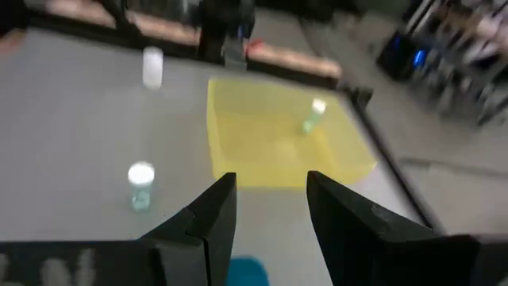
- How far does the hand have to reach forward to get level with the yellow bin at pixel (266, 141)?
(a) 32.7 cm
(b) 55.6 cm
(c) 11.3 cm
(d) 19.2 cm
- a
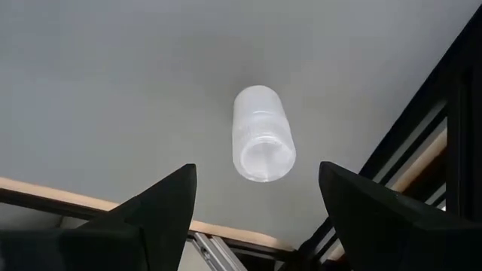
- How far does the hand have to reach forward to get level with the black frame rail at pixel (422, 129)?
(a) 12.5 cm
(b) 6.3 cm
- b
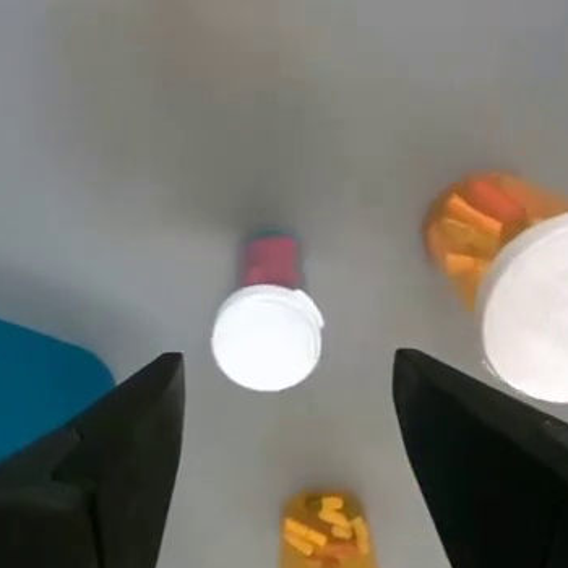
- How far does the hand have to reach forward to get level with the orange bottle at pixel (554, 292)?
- 1.4 cm
